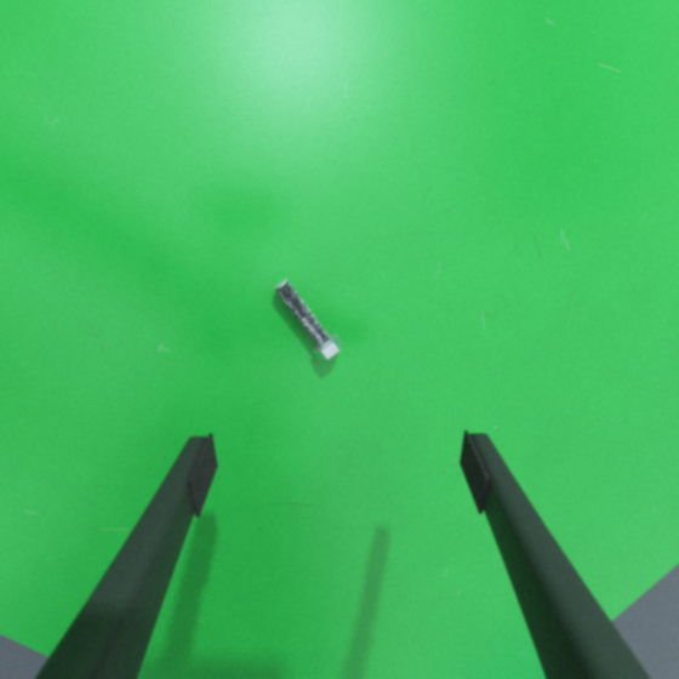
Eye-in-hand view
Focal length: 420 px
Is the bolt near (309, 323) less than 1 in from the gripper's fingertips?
nope
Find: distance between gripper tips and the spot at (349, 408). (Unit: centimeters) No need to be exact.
6 cm
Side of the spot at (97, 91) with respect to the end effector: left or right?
left
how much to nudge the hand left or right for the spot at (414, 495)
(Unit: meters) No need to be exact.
right 0.03 m
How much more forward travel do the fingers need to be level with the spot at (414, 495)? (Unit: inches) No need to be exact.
2 in
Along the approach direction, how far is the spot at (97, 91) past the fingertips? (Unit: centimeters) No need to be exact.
5 cm
